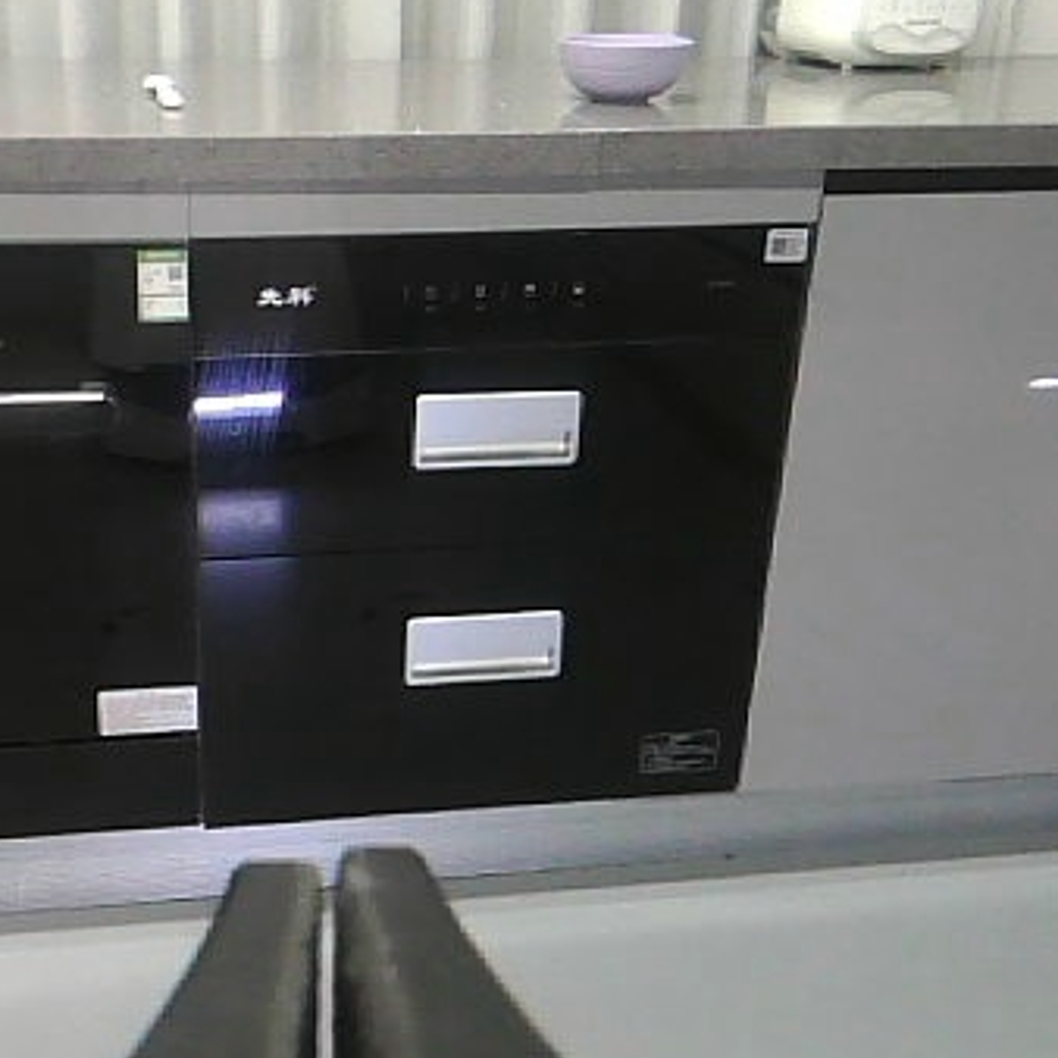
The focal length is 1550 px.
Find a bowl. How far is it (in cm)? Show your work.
Position in the image: (630, 67)
Opposite edges: (564, 68), (683, 68)
Size in the image = 683 - 564 = 119 px
True size: about 11.4 cm
Depth = focal length * true size / size in the image = 1550 * 11.4 / 119 = 148.5 cm
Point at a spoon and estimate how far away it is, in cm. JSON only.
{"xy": [167, 92], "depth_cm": 153.3}
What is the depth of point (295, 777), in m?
1.63
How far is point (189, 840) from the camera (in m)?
1.65
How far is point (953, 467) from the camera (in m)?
1.58
